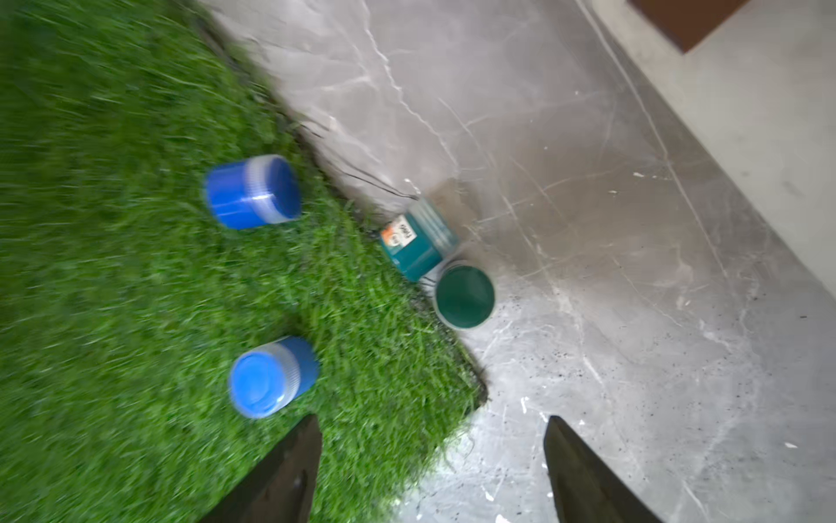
**Question:** Before grasping the blue paint can at (x=254, y=197), what lateral and vertical alignment move is needed in metres? Answer in JSON. Positive means right and up.
**Answer:** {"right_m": -0.095, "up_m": 0.046}

**Question:** how much to nudge the hand left or right for the teal paint can at (x=419, y=240)
(Unit: metres) Answer in JSON. Use signs: + is right.
**Answer:** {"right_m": -0.005}

**Question:** Distance the end effector must still advance to come level with the blue paint can at (x=254, y=197) in metres? Answer in JSON.
**Answer:** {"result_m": 0.094}

**Question:** In the approach direction, what's the distance between the fingertips and the teal paint can at (x=419, y=240) in metres? Answer in JSON.
**Answer:** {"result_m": 0.095}

